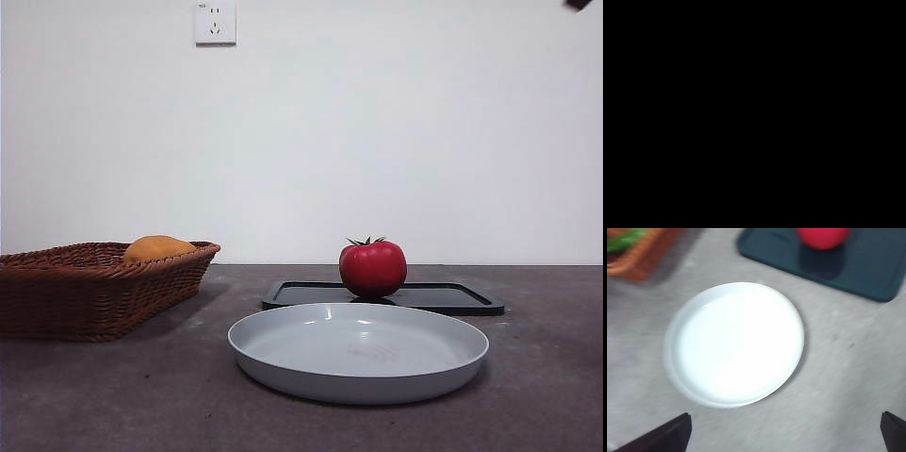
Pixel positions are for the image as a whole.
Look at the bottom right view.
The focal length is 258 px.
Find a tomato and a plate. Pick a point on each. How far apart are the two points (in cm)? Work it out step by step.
Tomato: pixel (822, 232), depth ≈ 35.8 cm
Plate: pixel (734, 342), depth ≈ 36.2 cm
Offset across the image ≈ 19.5 cm
Depth offset = 36.2 − 35.8 = 0.4 cm
Straight-line distance = √(offset across the image² + depth offset²) = √(19.5² + 0.4²) = 19.5 cm
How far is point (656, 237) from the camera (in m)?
0.393
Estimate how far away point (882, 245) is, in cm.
40.1
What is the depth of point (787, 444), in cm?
30.9
